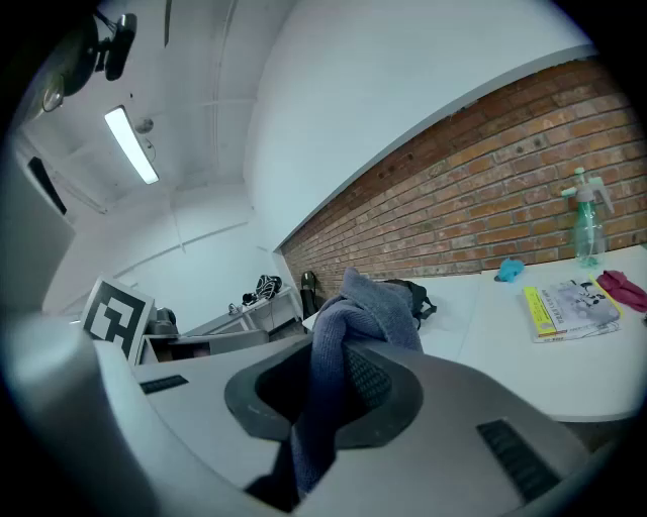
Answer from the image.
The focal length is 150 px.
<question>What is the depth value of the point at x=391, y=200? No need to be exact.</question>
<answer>roughly 0.8 m</answer>
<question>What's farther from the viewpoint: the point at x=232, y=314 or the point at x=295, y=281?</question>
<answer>the point at x=295, y=281</answer>
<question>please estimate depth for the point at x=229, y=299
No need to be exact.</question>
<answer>roughly 2.3 m</answer>
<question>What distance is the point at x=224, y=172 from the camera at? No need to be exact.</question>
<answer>roughly 2.4 m</answer>
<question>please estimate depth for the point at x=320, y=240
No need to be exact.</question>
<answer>roughly 1.5 m</answer>
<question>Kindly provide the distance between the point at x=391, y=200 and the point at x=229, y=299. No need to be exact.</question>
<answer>roughly 2.7 m</answer>
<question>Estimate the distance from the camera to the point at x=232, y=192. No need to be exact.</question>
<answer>roughly 2.6 m</answer>
